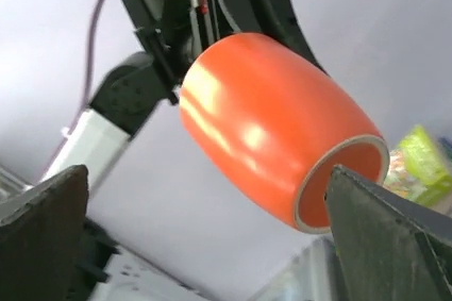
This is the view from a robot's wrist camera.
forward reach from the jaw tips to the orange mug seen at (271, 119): 4.1 centimeters
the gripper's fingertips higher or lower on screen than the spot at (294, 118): Lower
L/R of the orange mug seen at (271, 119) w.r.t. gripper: Right
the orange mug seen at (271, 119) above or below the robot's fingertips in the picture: Above
